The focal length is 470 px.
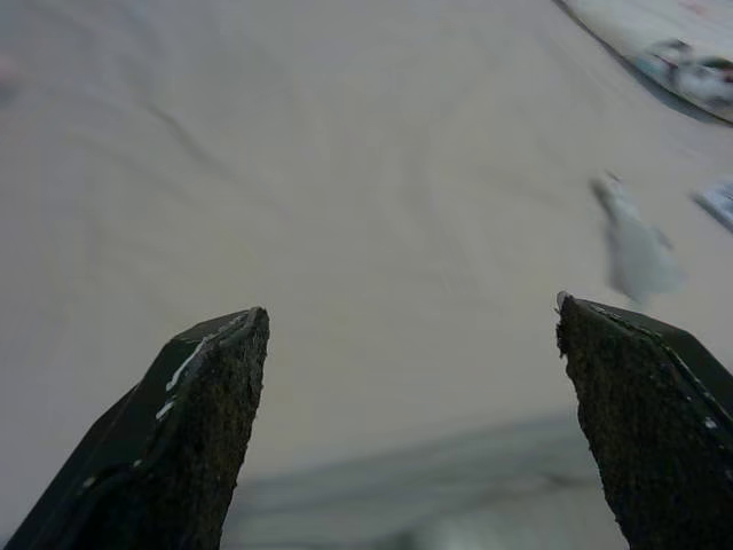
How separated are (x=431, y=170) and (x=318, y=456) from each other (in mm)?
325

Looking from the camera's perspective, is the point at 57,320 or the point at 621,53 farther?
the point at 621,53

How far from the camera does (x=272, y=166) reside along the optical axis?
0.50 m

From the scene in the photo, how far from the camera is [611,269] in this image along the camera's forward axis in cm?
46.9

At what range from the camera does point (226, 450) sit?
82mm

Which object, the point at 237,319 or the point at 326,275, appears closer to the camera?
the point at 237,319

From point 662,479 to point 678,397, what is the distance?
0.53 inches

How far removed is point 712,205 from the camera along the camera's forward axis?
1.754 feet

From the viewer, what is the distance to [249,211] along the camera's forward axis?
1.514ft

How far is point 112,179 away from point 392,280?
0.30m

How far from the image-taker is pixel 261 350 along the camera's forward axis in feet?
0.34

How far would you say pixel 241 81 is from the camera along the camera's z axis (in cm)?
57.6

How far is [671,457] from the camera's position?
6.6 cm

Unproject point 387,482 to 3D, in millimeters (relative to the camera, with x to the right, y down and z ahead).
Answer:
(15, 175, 391)

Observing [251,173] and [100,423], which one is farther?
[251,173]

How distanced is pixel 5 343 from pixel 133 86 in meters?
0.34

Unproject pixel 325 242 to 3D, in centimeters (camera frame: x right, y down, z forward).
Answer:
(-4.3, -3.3, 44.9)

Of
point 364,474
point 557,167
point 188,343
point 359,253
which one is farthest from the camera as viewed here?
point 557,167

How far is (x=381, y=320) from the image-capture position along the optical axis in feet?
1.35

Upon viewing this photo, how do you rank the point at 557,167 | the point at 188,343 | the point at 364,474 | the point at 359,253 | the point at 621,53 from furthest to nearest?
the point at 621,53 > the point at 557,167 > the point at 359,253 > the point at 364,474 > the point at 188,343

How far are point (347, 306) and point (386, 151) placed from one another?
20.7 centimetres

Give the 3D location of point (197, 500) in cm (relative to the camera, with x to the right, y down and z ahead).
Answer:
(-2.6, 3.4, 6.9)

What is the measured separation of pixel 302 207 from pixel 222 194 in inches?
3.29
